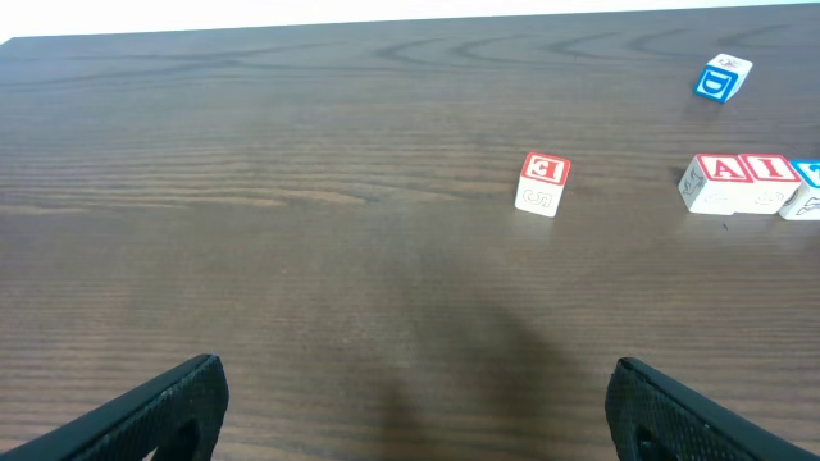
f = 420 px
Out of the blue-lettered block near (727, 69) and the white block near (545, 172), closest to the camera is the white block.
